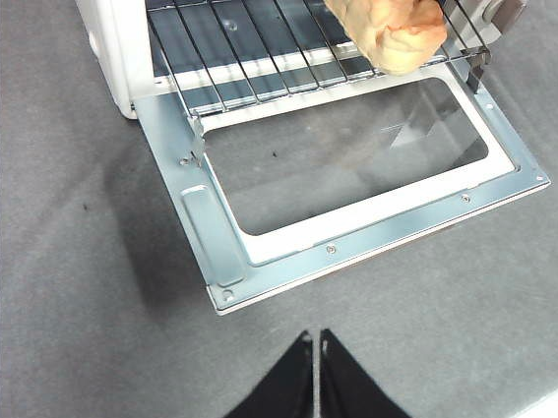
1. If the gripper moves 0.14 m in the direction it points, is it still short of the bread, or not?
yes
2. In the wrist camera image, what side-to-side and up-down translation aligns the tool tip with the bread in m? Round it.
right: 0.05 m, then up: 0.09 m
